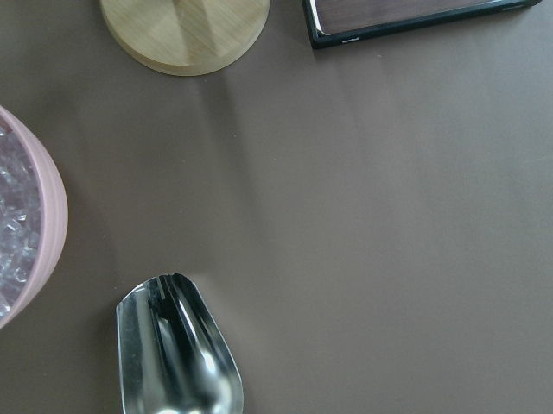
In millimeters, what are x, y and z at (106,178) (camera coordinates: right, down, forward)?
(-154, -25, 359)

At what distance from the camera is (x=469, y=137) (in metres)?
0.36

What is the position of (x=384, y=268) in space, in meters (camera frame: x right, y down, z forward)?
(0.097, 0.057, 0.361)

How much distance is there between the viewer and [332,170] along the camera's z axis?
0.36 metres

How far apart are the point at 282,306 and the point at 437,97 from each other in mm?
236

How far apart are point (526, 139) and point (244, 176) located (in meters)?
0.26

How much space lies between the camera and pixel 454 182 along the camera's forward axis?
36.2 cm

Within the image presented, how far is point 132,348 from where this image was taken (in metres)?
0.34

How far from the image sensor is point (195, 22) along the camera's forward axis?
35.2cm

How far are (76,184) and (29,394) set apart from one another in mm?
194

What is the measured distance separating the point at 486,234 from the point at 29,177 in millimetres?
387

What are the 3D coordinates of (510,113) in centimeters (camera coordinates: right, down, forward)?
(21.2, -8.4, 36.3)

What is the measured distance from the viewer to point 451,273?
1.188 ft

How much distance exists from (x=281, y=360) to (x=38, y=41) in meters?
0.36

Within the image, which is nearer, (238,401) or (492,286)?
(238,401)

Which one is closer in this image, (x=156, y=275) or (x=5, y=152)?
(x=5, y=152)

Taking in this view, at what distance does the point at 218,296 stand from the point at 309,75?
0.22m

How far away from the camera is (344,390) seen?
36.0 centimetres

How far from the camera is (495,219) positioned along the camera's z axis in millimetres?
363

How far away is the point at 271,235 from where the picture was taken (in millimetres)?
361
